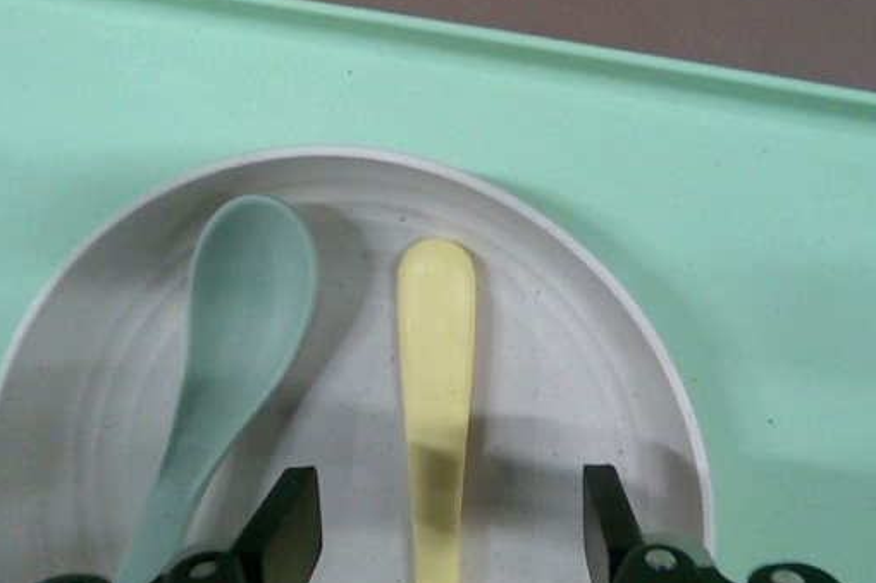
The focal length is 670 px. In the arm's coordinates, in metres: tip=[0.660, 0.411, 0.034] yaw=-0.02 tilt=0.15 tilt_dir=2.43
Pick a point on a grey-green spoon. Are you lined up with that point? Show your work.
Grey-green spoon: at (224, 355)
Going straight down, the gripper lands at: (465, 461)
Gap right in the picture ≈ -0.066 m
Gap up in the picture ≈ 0.031 m
Picture right, in the arm's axes = (cos(yaw), sin(yaw)) = (cos(-0.02), sin(-0.02)) = (1.000, -0.020)
Picture up, in the arm's axes = (-sin(yaw), cos(yaw)) = (0.020, 1.000)
Move = gap right · picture right + gap up · picture up = -0.066 · (1.000, -0.020) + 0.031 · (0.020, 1.000) = (-0.065, 0.032) m
Target = tip + move = (0.660, 0.411) + (-0.065, 0.032) = (0.595, 0.443) m
Distance to move = √((-0.065)² + 0.032²) = 0.072 m
Lined up (within 0.02 m)? 0.072 ≥ 0.02, so no
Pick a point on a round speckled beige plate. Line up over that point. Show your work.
Round speckled beige plate: at (577, 355)
Going straight down, the gripper lands at: (465, 461)
Gap right in the picture ≈ 0.032 m
Gap up in the picture ≈ 0.029 m
Picture right, in the arm's axes = (cos(yaw), sin(yaw)) = (cos(-0.02), sin(-0.02)) = (1.000, -0.020)
Picture up, in the arm's axes = (-sin(yaw), cos(yaw)) = (0.020, 1.000)
Move = gap right · picture right + gap up · picture up = 0.032 · (1.000, -0.020) + 0.029 · (0.020, 1.000) = (0.033, 0.028) m
Target = tip + move = (0.660, 0.411) + (0.033, 0.028) = (0.693, 0.439) m
Distance to move = √(0.033² + 0.028²) = 0.043 m
Already lined up (within 0.02 m)? 0.043 ≥ 0.02, so no
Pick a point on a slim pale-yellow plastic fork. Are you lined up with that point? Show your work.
Slim pale-yellow plastic fork: at (436, 423)
Going straight down, the gripper lands at: (465, 461)
Gap right in the picture ≈ -0.008 m
Gap up in the picture ≈ 0.010 m
Picture right, in the arm's axes = (cos(yaw), sin(yaw)) = (cos(-0.02), sin(-0.02)) = (1.000, -0.020)
Picture up, in the arm's axes = (-sin(yaw), cos(yaw)) = (0.020, 1.000)
Move = gap right · picture right + gap up · picture up = -0.008 · (1.000, -0.020) + 0.010 · (0.020, 1.000) = (-0.008, 0.010) m
Target = tip + move = (0.660, 0.411) + (-0.008, 0.010) = (0.652, 0.421) m
Distance to move = √((-0.008)² + 0.010²) = 0.013 m
Lined up (within 0.02 m)? 0.013 < 0.02, so yes
